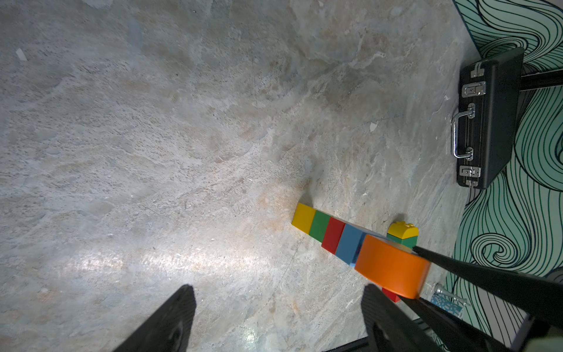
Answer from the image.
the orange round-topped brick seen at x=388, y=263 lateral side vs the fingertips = right
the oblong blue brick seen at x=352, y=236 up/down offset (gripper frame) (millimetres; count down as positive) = 40
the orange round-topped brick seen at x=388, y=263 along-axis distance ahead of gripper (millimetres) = 52
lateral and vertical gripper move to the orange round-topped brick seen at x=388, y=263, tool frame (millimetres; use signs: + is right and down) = 89, 40
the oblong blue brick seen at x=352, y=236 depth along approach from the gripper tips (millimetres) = 80
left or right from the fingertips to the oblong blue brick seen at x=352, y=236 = right
